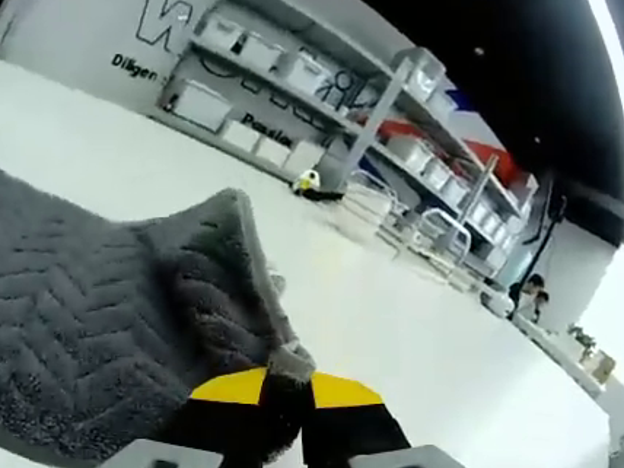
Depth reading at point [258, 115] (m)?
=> roughly 2.5 m
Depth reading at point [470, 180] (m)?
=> roughly 3.5 m
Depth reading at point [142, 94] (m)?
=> roughly 2.1 m
